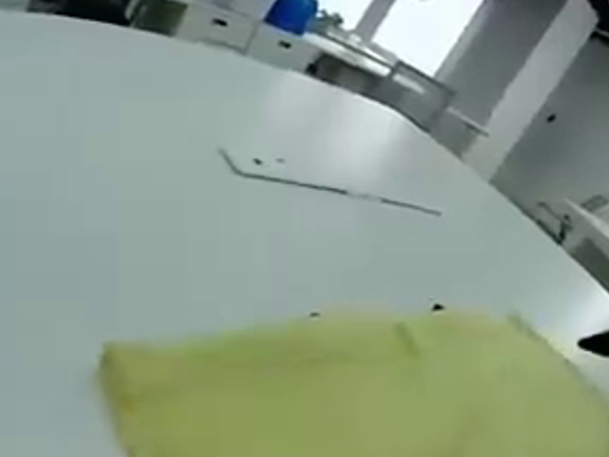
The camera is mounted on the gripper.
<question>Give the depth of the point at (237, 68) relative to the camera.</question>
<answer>Approximately 799 mm.</answer>
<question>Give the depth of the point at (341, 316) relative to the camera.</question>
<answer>Approximately 265 mm.</answer>
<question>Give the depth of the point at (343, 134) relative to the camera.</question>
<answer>Approximately 686 mm.</answer>
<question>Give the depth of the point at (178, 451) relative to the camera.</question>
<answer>Approximately 145 mm.</answer>
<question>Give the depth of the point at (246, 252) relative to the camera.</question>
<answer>Approximately 289 mm.</answer>
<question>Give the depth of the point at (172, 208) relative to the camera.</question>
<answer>Approximately 298 mm.</answer>
